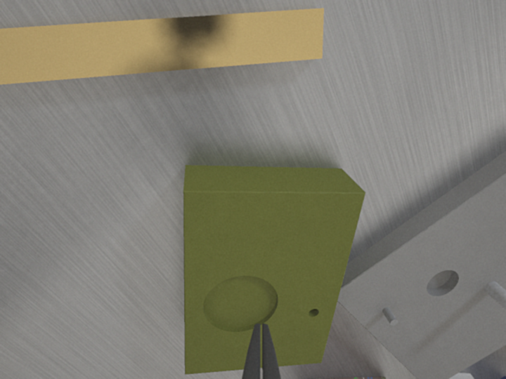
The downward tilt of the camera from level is 62 degrees.
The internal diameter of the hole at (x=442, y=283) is 23 millimetres.
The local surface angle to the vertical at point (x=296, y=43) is 90 degrees.
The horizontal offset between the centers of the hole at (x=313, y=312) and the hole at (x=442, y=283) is 97 millimetres.
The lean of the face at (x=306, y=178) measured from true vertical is 0 degrees.
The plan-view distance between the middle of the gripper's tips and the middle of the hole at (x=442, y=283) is 140 millimetres.
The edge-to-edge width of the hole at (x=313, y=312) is 6 millimetres.
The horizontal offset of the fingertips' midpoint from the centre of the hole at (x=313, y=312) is 49 millimetres.
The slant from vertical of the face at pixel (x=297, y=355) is 90 degrees.
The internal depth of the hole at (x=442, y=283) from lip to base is 7 millimetres.
